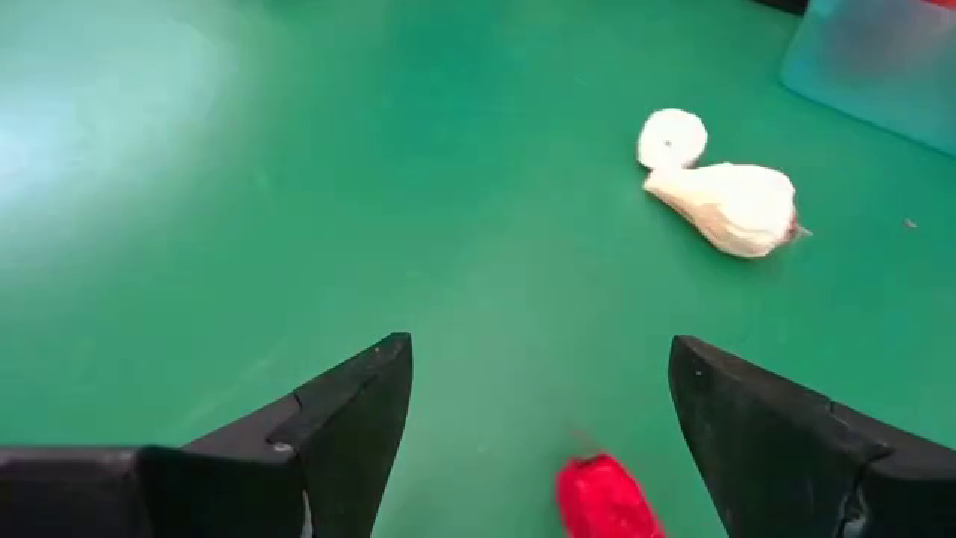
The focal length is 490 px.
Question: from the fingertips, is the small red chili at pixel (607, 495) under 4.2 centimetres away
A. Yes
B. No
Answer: B.

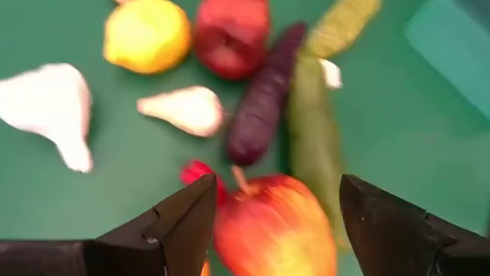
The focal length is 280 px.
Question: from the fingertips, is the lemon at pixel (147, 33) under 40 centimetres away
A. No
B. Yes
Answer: B.

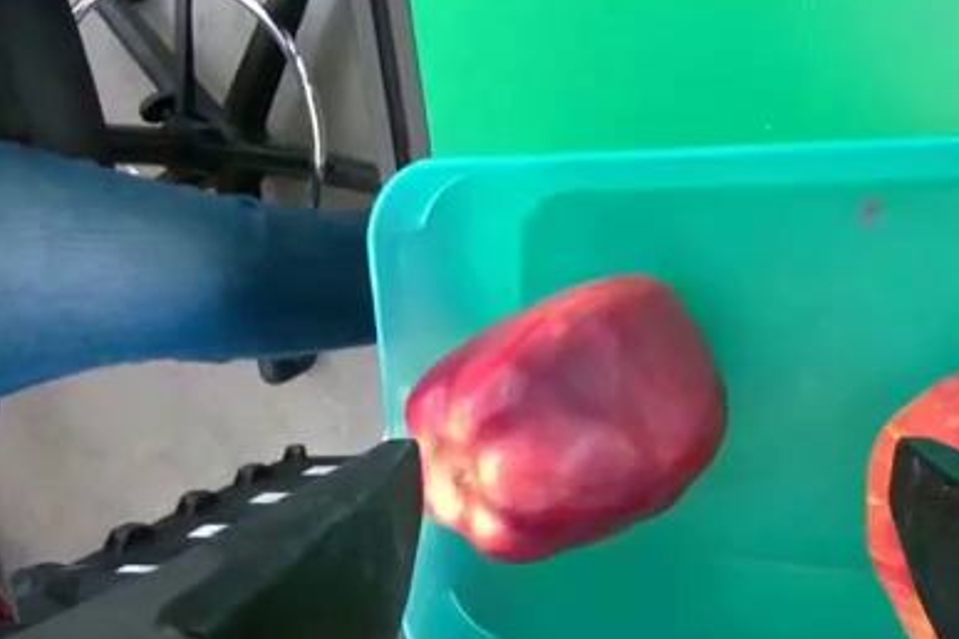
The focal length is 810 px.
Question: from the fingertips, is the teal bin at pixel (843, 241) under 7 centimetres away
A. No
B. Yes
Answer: A.

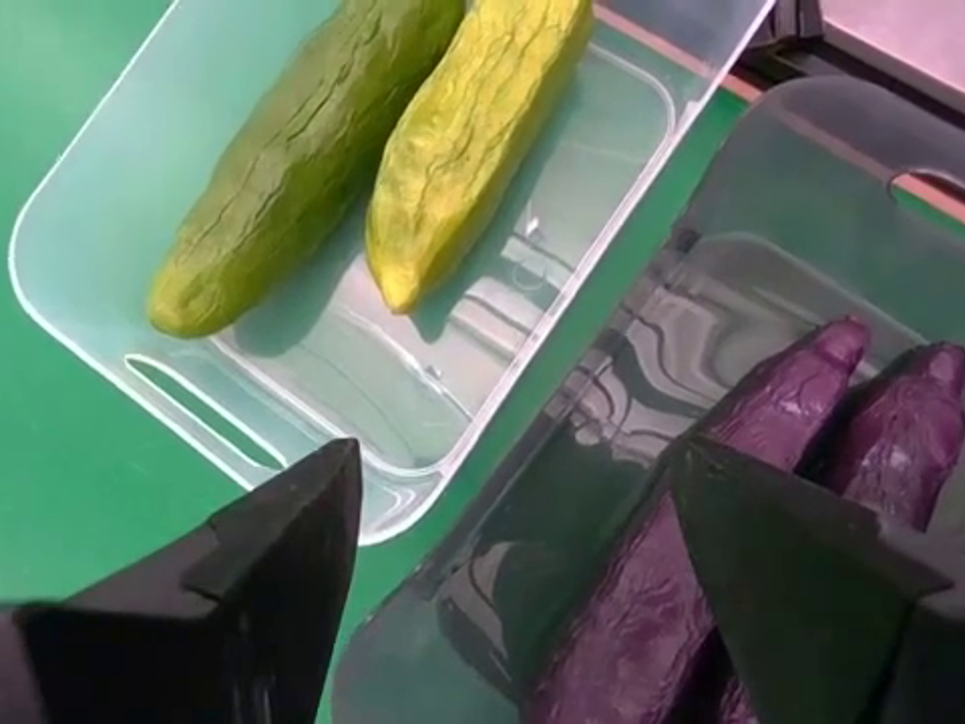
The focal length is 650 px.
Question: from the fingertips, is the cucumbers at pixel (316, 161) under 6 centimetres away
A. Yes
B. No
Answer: B.

